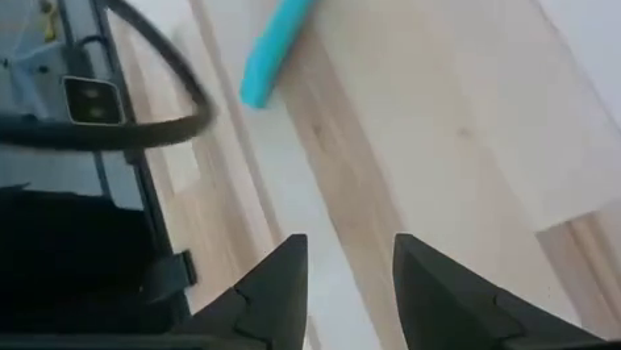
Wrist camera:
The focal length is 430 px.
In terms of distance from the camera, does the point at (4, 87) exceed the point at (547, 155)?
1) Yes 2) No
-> 1) Yes
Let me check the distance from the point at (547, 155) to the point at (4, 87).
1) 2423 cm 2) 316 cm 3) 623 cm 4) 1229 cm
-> 2) 316 cm
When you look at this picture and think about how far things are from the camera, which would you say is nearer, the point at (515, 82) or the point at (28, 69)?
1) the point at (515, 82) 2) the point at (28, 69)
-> 1) the point at (515, 82)
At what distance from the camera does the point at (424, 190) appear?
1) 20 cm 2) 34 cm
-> 1) 20 cm
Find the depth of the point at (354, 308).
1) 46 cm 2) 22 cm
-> 2) 22 cm
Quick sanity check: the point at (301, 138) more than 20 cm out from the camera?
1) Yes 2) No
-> 1) Yes
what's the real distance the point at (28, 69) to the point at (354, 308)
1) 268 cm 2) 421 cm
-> 1) 268 cm
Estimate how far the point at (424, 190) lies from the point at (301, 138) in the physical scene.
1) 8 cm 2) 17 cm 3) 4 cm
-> 1) 8 cm
